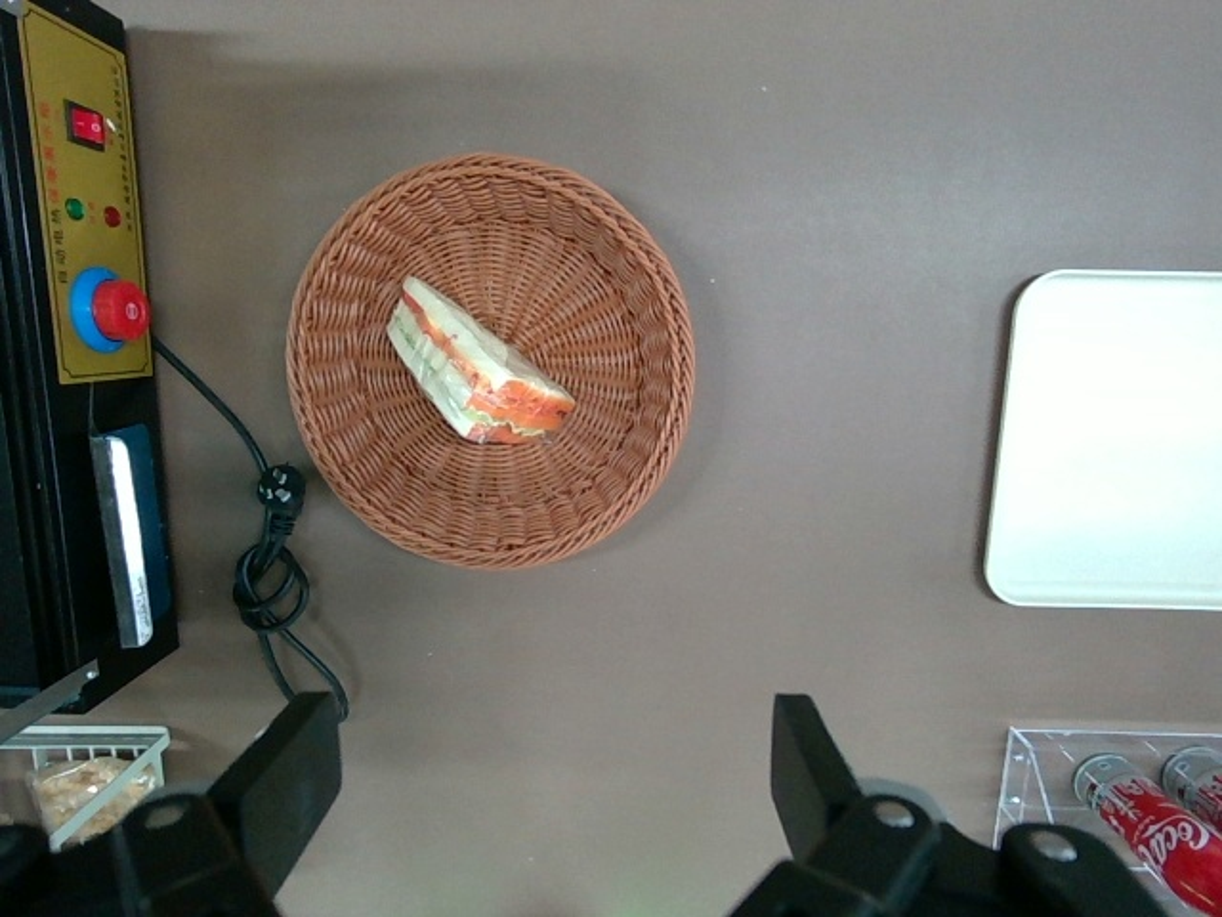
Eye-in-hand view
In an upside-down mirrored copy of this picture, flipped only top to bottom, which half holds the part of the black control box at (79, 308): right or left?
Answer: Left
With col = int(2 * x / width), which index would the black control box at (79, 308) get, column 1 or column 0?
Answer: Column 0
